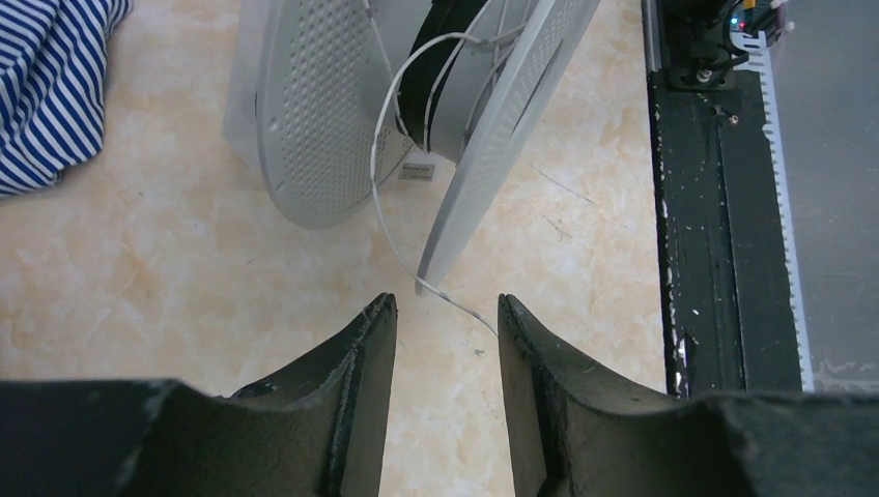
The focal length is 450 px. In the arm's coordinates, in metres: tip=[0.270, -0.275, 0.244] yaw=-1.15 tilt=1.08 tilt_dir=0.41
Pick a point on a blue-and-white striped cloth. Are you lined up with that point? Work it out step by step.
Blue-and-white striped cloth: pixel (56, 31)
Where the gripper would land if it went straight down: (440, 330)
Error right in the picture ≈ -0.317 m
Error up in the picture ≈ 0.239 m
Picture right, in the arm's axes = (cos(yaw), sin(yaw)) = (cos(-1.15), sin(-1.15)) = (0.408, -0.913)
Picture up, in the arm's axes = (-sin(yaw), cos(yaw)) = (0.913, 0.408)
Move = error right · picture right + error up · picture up = -0.317 · (0.408, -0.913) + 0.239 · (0.913, 0.408) = (0.089, 0.387) m
Target = tip + move = (0.270, -0.275) + (0.089, 0.387) = (0.359, 0.112) m
Distance to move = √(0.089² + 0.387²) = 0.397 m
Lined up (within 0.02 m)? 0.397 ≥ 0.02, so no
